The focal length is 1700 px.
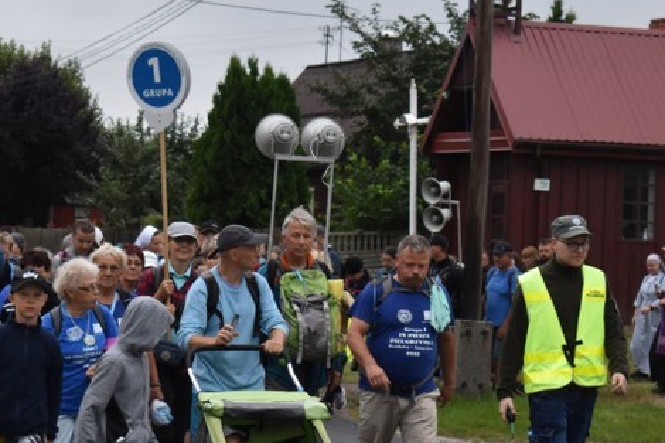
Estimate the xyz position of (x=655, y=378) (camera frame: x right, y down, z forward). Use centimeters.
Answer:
(394, 191, 2072)

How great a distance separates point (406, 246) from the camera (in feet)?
33.6

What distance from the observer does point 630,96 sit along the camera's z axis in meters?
37.1

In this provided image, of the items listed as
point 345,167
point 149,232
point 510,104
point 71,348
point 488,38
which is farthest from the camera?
point 345,167

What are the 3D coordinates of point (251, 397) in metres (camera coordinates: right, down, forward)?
(-0.44, 0.96, 9.27)

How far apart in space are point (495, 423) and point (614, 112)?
67.0ft

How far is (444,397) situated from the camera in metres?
10.5

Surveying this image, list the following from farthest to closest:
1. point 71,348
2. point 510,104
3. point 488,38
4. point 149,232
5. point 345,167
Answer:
1. point 345,167
2. point 510,104
3. point 488,38
4. point 149,232
5. point 71,348

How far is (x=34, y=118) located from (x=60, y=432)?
61503 millimetres

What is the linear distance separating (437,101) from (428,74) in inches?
325

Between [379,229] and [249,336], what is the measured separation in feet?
104

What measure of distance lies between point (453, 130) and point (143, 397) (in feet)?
103

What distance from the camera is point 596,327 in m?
9.83

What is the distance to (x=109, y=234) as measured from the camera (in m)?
53.6

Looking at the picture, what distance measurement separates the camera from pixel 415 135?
1063 inches

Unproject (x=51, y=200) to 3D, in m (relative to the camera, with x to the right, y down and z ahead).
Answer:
(-11.86, -0.90, 71.79)

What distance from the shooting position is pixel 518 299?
993 centimetres

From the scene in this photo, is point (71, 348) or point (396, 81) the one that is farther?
point (396, 81)

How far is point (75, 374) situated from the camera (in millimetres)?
9851

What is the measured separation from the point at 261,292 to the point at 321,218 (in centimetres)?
3913

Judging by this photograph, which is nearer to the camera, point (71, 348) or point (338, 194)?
point (71, 348)

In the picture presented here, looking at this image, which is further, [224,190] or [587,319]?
[224,190]

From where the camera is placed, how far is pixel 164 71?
12.7 metres
